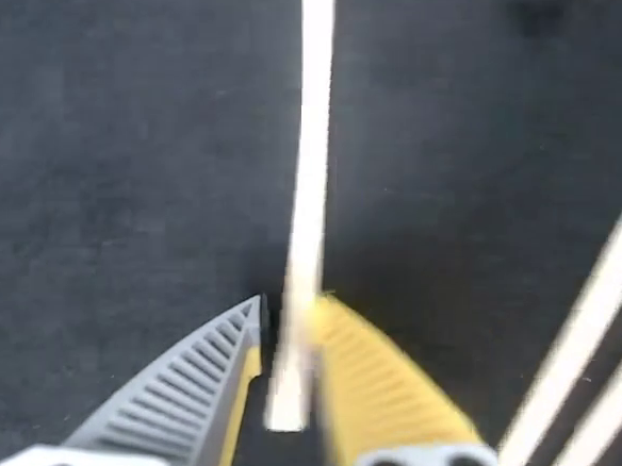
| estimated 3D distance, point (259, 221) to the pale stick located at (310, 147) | 2.4 centimetres |
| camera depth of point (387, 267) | 13.2 centimetres |
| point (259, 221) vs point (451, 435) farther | point (259, 221) |
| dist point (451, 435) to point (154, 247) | 8.5 centimetres |
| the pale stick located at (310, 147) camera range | 12.3 centimetres |
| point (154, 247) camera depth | 12.7 centimetres |
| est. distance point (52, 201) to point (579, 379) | 15.4 centimetres |
